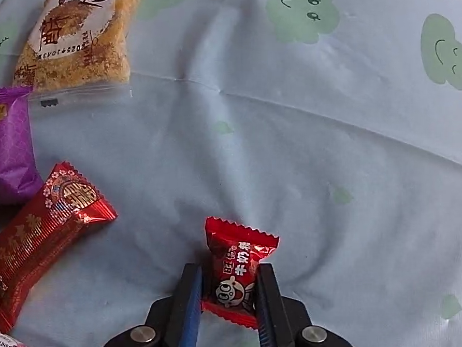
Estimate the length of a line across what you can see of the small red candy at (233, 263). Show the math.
True span ≈ 3.6 cm
Endpoints: (220, 316), (243, 226)
Span in the image = √((243 - 220)² + (316 - 226)²) = 93 px
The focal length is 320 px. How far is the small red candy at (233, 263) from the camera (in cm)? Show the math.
Distance = focal length · true span / span in the image = 320 · 3.6 / 93 = 12.4 cm
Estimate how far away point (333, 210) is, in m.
0.129
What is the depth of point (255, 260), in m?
0.115
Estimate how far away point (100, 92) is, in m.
0.148
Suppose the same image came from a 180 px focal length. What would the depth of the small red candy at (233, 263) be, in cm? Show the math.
Distance = focal length · true span / span in the image = 180 · 3.6 / 93 = 7.0 cm
